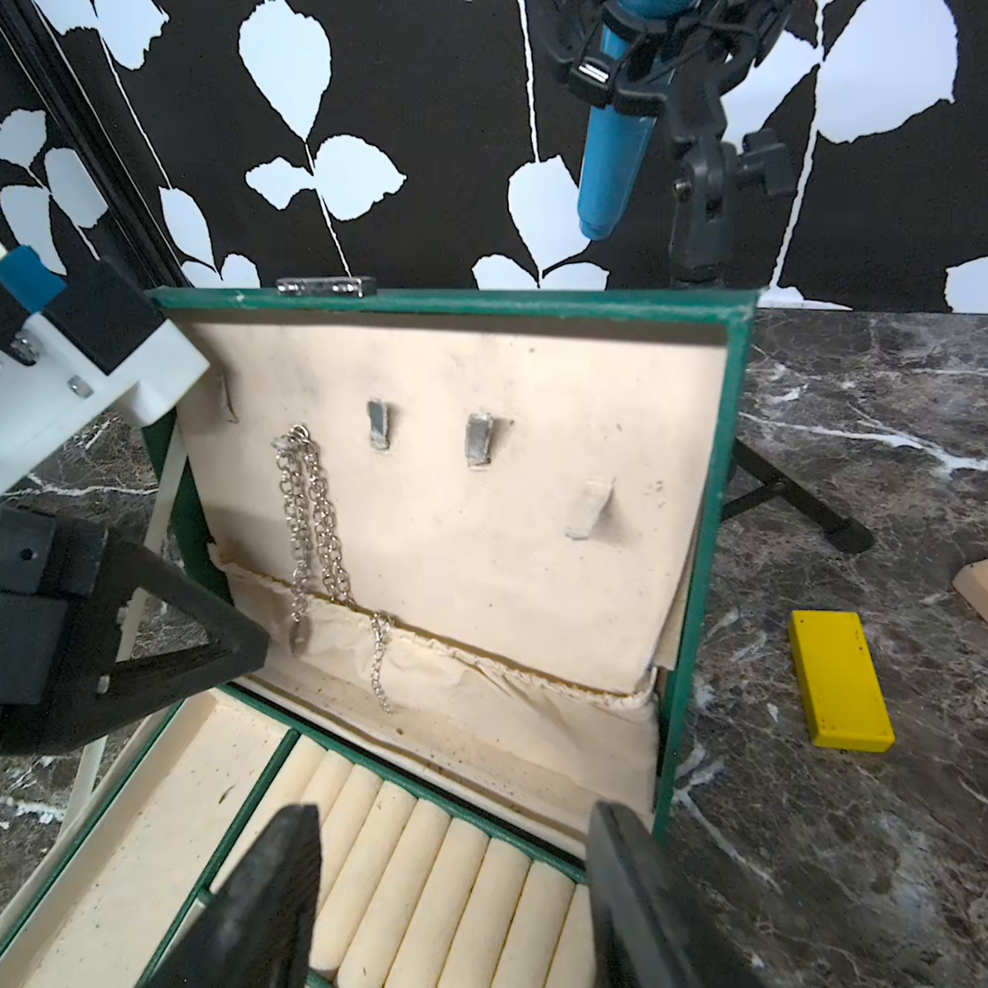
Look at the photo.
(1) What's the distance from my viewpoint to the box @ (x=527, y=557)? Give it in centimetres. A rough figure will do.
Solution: 19 centimetres.
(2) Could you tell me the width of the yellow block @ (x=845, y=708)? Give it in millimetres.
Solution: 33 millimetres.
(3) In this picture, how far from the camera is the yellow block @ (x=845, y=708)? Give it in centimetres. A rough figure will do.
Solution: 25 centimetres.
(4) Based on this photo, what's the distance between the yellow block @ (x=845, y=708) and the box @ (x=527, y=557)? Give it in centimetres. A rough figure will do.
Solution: 17 centimetres.
